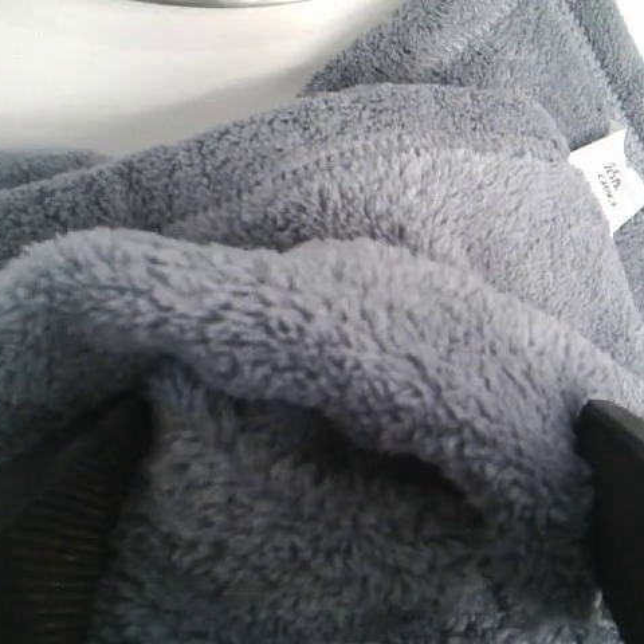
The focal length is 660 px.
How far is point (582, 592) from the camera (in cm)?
10.0
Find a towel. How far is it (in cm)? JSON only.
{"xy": [369, 307], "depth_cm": 9.6}
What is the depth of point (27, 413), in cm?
9.3
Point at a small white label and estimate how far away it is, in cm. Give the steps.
Location: (611, 181)
Opposite edges: (594, 142), (636, 213)
Apparent size = sqrt((636 - 594)^2 + (213 - 142)^2) = 82 px
Physical size ≈ 2.7 cm
Distance = focal length * physical size / apparent size = 660 * 2.7 / 82 = 21.7 cm
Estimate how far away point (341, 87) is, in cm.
18.9
